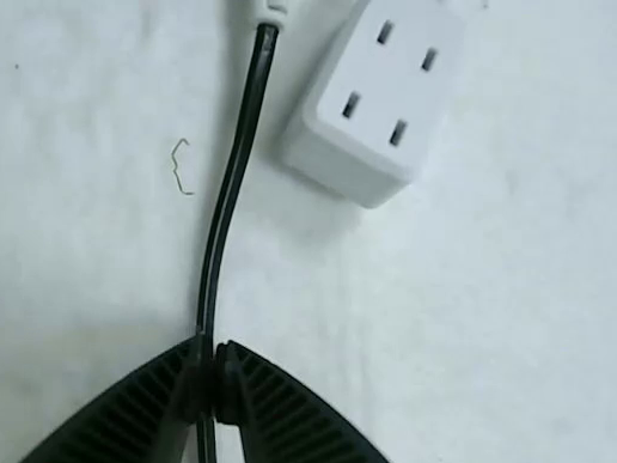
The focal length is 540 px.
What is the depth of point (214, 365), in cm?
12.9
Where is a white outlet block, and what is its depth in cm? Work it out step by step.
Location: (373, 102)
Endpoints: (324, 61), (438, 123)
Size in the image = √((438 − 324)² + (123 − 61)²) = 130 px
Physical size ≈ 2.8 cm
Depth = focal length × physical size / size in the image = 540 × 2.8 / 130 = 11.6 cm
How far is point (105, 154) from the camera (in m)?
0.132
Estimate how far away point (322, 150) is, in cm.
11.6
